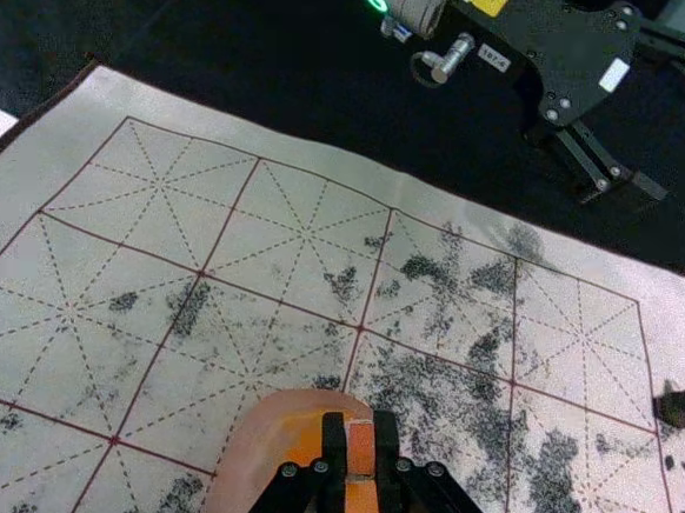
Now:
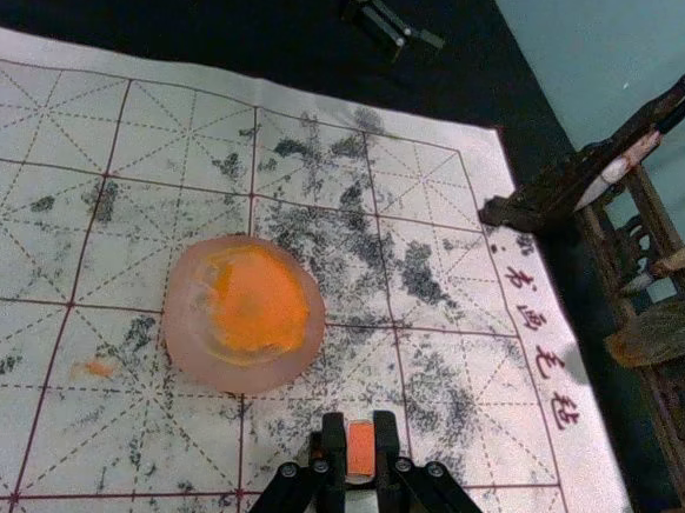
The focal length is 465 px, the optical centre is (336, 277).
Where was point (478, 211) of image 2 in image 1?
[653, 398]
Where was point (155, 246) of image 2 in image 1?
[230, 380]
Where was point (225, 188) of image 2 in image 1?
[331, 313]
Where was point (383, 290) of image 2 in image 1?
[500, 500]
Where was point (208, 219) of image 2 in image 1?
[301, 352]
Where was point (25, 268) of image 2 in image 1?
[79, 383]
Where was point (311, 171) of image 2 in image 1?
[440, 304]
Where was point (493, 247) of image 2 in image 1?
[669, 461]
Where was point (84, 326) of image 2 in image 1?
[119, 476]
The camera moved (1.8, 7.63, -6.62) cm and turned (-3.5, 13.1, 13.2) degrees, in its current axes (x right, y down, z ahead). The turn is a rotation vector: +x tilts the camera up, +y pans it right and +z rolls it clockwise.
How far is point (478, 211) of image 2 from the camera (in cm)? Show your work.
In image 1: (653, 398)
Lens distortion: small
With the camera's turn undone = (653, 398) rotated by (3.5, -13.1, -13.2) degrees = (528, 301)
Disparity in y = 301 − 211 = 90 px
Pixels from centre = 301 − 277 = 24 px
Depth = (focal length × move down − pixels from centre × move ahead) ÷ disparity = (465 × 7.63 − 24 × (-6.62)) ÷ 90 = (3547.95 − (-158.88)) ÷ 90 = 3706.83 ÷ 90 = 41.2 cm
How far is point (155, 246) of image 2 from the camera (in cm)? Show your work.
In image 1: (230, 380)
Lens distortion: small
With the camera's turn undone = (230, 380) rotated by (3.5, -13.1, -13.2) degrees = (139, 393)
Disparity in y = 393 − 246 = 147 px
Pixels from centre = 393 − 277 = 116 px
Depth = (focal length × move down − pixels from centre × move ahead) ÷ disparity = (465 × 7.63 − 116 × (-6.62)) ÷ 147 = (3547.95 − (-767.92)) ÷ 147 = 4315.87 ÷ 147 = 29.4 cm
